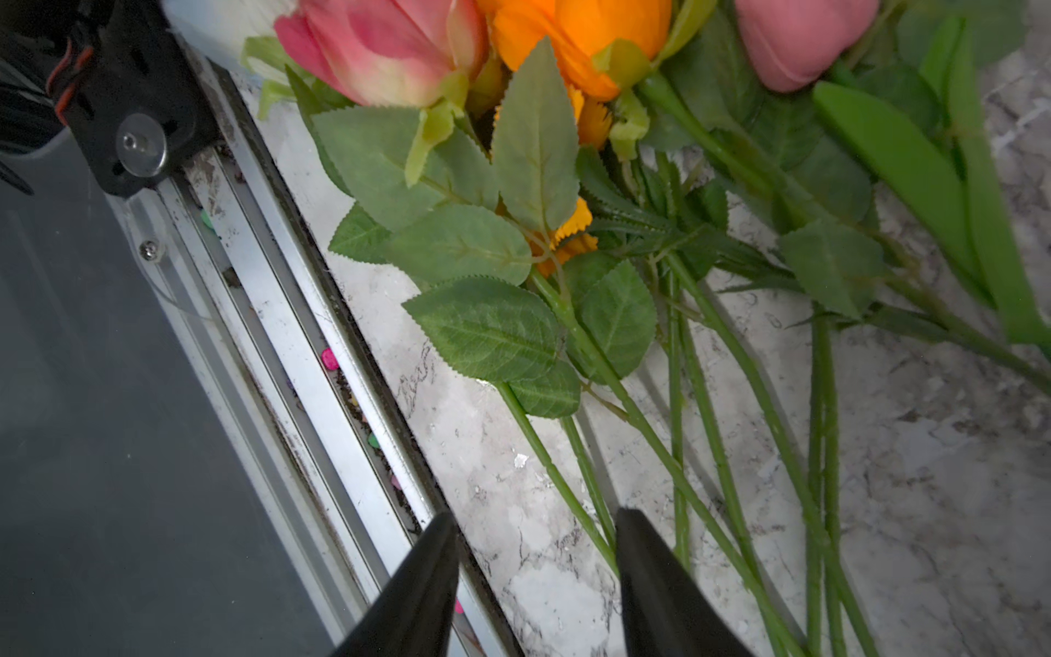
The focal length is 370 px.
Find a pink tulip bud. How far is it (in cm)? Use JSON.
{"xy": [385, 49], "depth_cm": 10.5}
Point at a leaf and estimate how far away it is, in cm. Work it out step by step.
Position in the image: (490, 327)
Endpoints: (422, 329), (558, 329)
Size in pixels = 558 - 422 = 136 px
Actual size: about 5.4 cm
Distance = focal length * actual size / size in pixels = 370 * 5.4 / 136 = 14.7 cm
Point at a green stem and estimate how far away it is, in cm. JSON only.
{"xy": [512, 402], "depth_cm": 16.2}
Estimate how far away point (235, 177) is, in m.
0.20
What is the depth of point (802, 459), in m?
0.17
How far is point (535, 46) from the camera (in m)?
0.11
